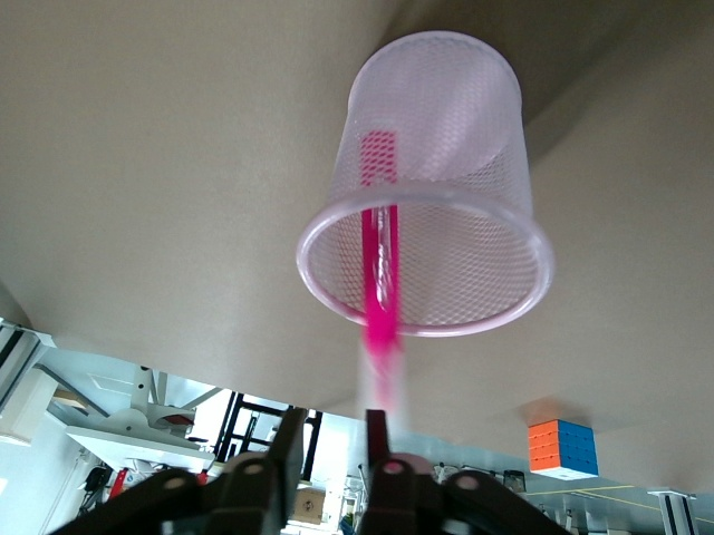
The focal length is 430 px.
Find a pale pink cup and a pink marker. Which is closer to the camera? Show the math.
Pale pink cup: at (446, 145), depth ≈ 13.3 cm
Pink marker: at (379, 279), depth ≈ 16.8 cm
Compare the depths: 13.3 < 16.8
Answer: pale pink cup
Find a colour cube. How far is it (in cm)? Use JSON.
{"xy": [561, 446], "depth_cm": 56.6}
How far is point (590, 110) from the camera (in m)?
0.193
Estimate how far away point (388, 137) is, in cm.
14.1
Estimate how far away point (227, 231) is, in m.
0.309
